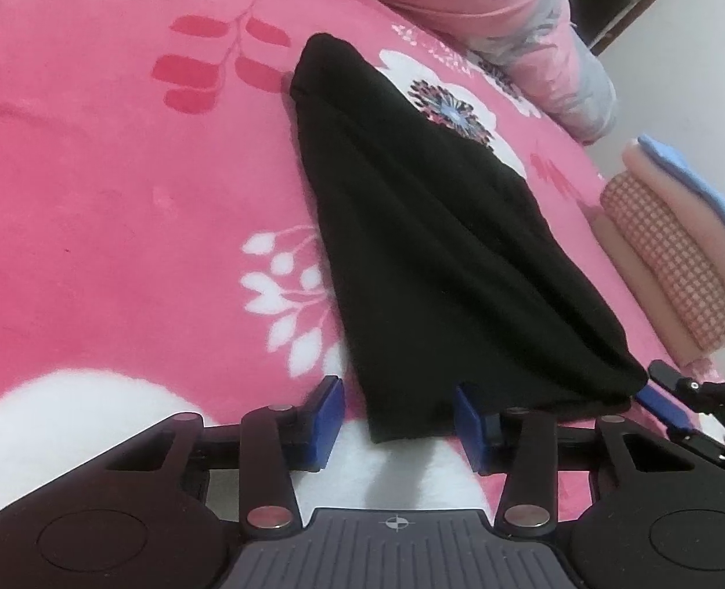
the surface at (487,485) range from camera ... 7 inches
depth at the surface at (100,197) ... 6 inches
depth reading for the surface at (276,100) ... 11 inches
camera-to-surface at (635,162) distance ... 19 inches
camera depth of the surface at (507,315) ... 9 inches
